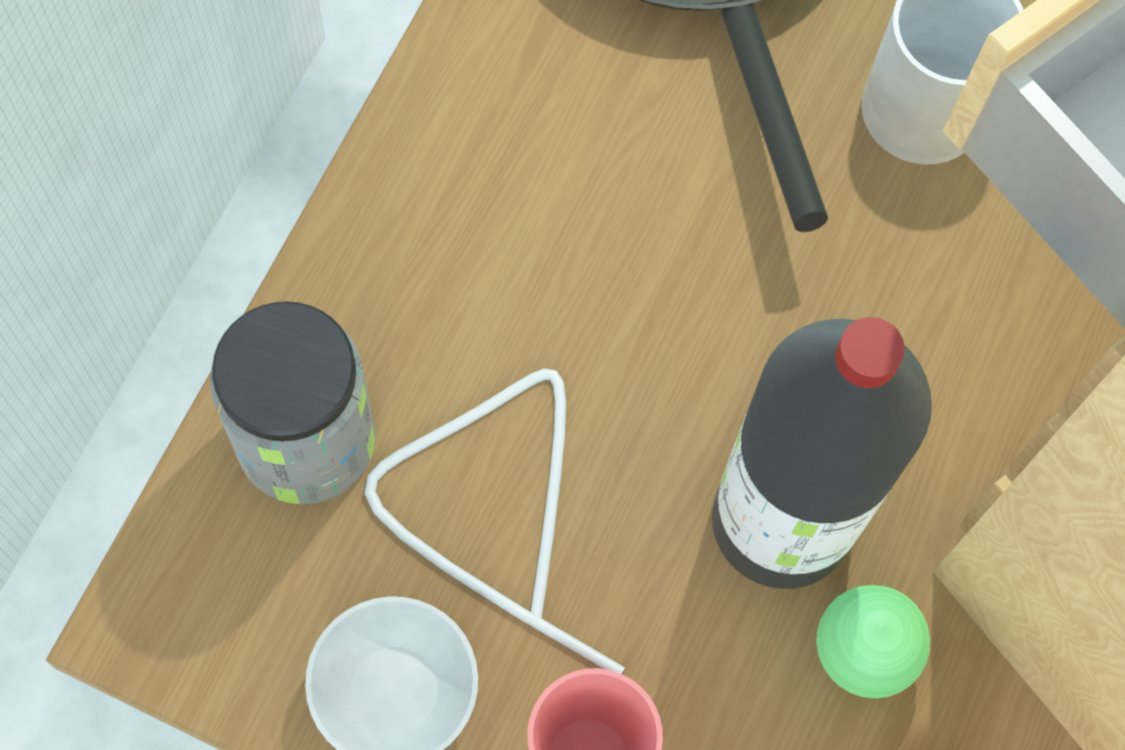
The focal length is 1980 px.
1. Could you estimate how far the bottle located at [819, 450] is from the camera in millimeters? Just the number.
973
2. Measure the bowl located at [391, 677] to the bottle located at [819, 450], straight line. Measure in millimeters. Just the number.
336
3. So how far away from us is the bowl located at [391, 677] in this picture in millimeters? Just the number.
1175
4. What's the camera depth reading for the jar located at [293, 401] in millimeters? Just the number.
1091
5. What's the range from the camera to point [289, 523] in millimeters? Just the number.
1208
